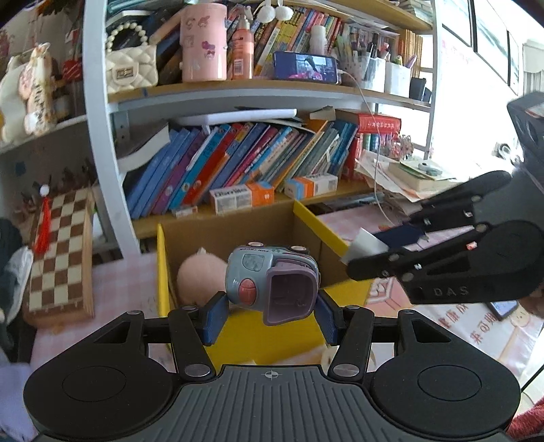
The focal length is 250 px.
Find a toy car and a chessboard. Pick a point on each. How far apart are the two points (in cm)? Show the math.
Toy car: at (276, 281), depth ≈ 13.5 cm
Chessboard: at (59, 287), depth ≈ 29.9 cm
Difference in the image plane ≈ 35.6 cm
Depth difference = 29.9 − 13.5 = 16.4 cm
Straight-line distance = √(difference in the image plane² + depth difference²) = √(35.6² + 16.4²) = 39.2 cm
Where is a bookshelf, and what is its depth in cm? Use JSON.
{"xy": [144, 226], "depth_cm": 50.8}
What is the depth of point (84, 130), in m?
0.519
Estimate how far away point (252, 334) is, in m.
0.241
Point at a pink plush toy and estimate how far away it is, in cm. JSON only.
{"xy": [201, 275], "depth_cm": 34.4}
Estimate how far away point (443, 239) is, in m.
0.543
